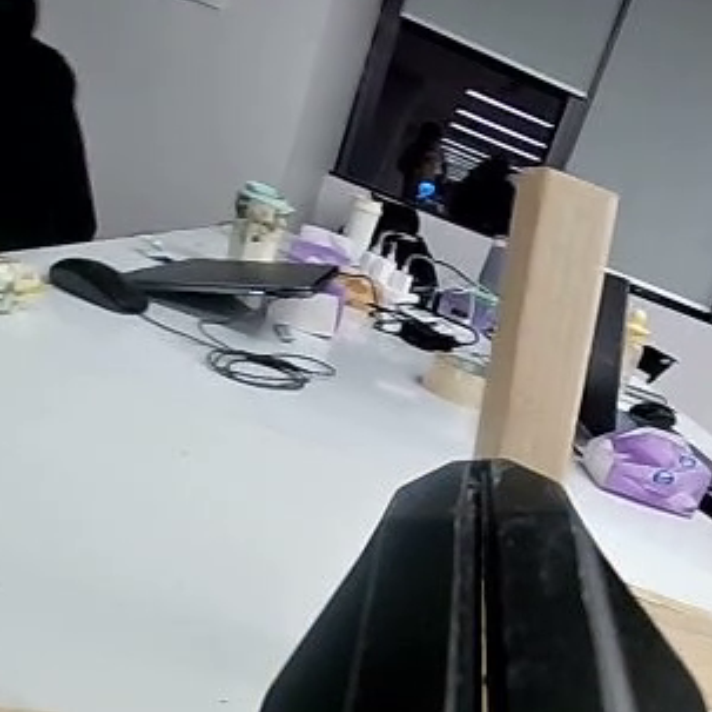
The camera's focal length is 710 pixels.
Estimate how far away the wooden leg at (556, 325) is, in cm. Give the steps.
True span: about 2.1 cm
Edge pixels: (501, 316), (592, 331)
Apparent span = sqrt((592 - 501)^2 + (331 - 316)^2) = 92 px
Distance from the camera = focal length * true span / apparent span = 710 * 2.1 / 92 = 16.2 cm
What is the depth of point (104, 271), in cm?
76.3
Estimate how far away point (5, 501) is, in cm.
36.7
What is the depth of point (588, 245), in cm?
16.0
